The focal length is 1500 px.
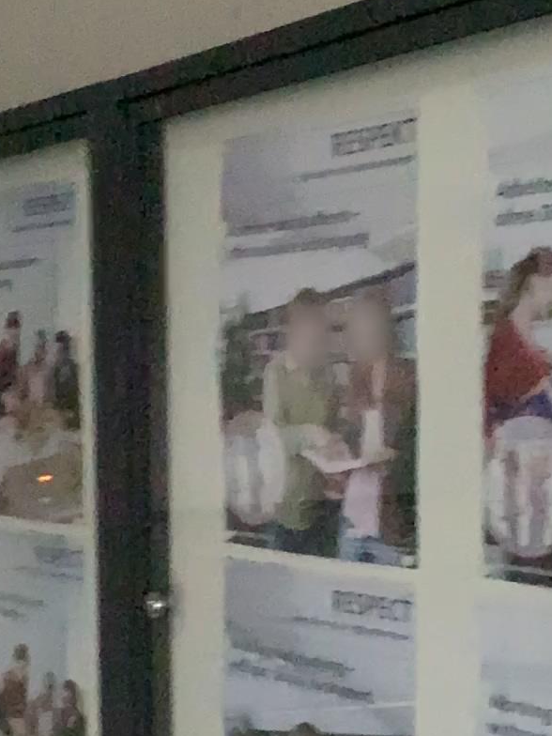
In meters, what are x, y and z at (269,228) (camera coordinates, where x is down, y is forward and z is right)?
(-0.14, 1.53, -0.01)

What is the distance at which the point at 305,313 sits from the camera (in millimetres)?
1480

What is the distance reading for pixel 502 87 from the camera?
128cm

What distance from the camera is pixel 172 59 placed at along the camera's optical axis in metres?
1.66

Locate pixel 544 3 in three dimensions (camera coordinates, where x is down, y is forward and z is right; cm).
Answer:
(-28, 121, 21)

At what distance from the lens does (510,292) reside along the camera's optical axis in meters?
1.27

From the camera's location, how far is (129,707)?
172 cm

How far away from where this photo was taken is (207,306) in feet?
5.30

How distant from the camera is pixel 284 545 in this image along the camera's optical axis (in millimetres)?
1503

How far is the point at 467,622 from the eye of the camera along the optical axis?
130 centimetres

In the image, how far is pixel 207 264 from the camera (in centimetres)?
162
